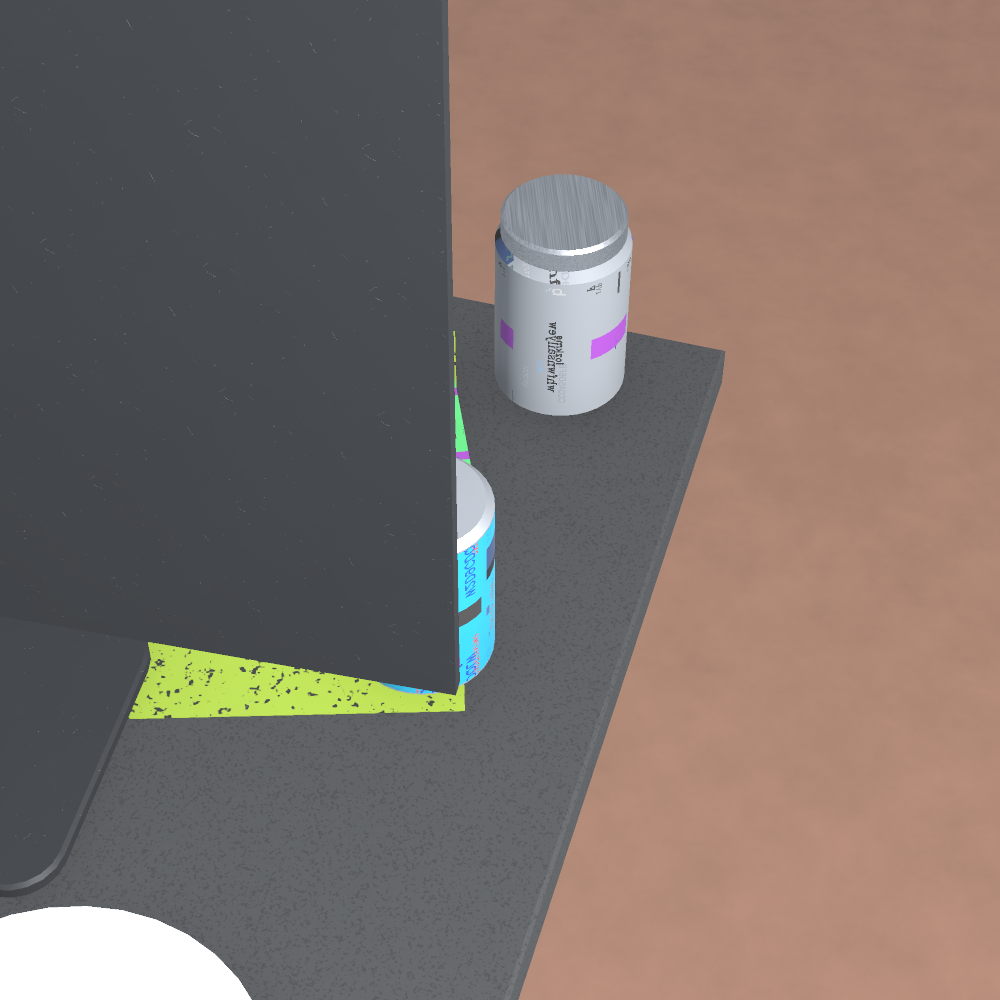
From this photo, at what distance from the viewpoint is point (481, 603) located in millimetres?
1012

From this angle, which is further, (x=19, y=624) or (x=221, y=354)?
(x=19, y=624)

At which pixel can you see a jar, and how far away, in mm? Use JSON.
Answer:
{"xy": [562, 294], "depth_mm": 1111}

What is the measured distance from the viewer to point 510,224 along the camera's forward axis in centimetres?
111.0

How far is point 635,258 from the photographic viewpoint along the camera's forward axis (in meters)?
2.328

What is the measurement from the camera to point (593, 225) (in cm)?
111.0

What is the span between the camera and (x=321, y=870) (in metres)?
0.972

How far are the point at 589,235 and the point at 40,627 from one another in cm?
35.9

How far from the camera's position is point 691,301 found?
7.470 ft

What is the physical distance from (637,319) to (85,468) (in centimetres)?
145.7

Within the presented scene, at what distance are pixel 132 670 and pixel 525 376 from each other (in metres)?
0.284

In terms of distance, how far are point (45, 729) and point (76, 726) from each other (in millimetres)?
15

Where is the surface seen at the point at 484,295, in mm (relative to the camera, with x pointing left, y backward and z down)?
(17, -2283, -229)

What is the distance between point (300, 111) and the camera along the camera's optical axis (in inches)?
27.17

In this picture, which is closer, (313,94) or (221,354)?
(313,94)

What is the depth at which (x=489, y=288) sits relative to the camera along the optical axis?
2291mm

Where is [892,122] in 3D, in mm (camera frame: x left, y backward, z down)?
(-483, -2508, -465)

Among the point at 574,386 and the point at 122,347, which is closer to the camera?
the point at 122,347
